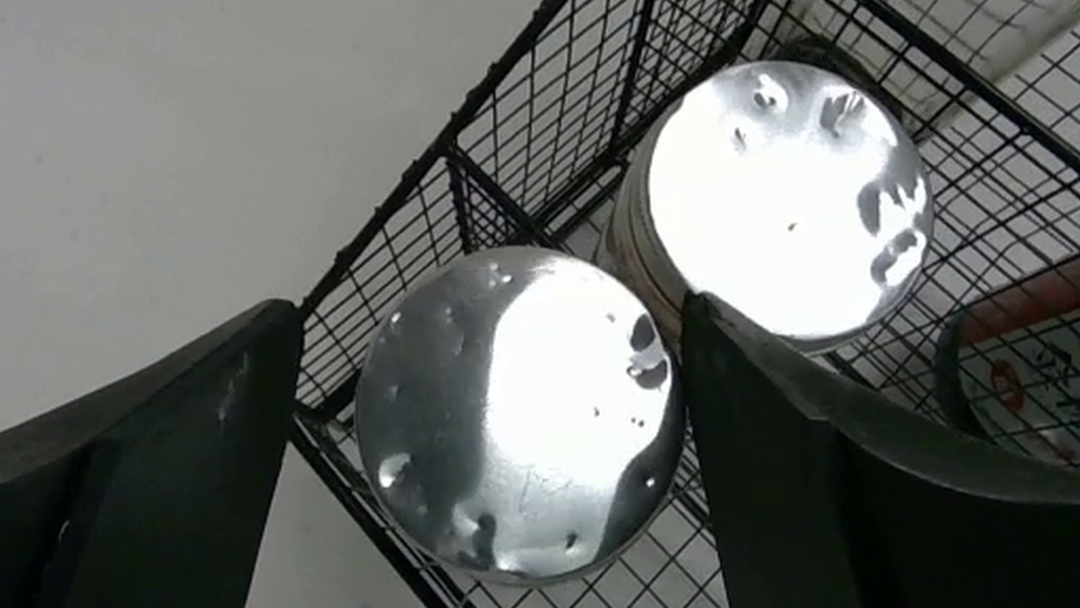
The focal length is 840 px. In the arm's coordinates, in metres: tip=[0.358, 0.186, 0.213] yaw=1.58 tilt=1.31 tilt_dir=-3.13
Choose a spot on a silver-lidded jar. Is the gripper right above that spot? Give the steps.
Silver-lidded jar: pixel (522, 401)
Going straight down, the gripper lands at: (489, 313)
Error right in the image ≈ 0.006 m
Error up in the image ≈ -0.016 m
Image right, in the arm's axes = (cos(yaw), sin(yaw)) = (cos(1.58), sin(1.58)) = (-0.009, 1.000)
Image up, in the arm's axes = (-sin(yaw), cos(yaw)) = (-1.000, -0.009)
Move = error right × image right + error up × image up = 0.006 × (-0.009, 1.000) + (-0.016) × (-1.000, -0.009) = (0.016, 0.006) m
Target = tip + move = (0.358, 0.186) + (0.016, 0.006) = (0.374, 0.192) m
Distance to move = √(0.016² + 0.006²) = 0.017 m
Lined up (within 0.02 m)? 0.017 < 0.02, so yes
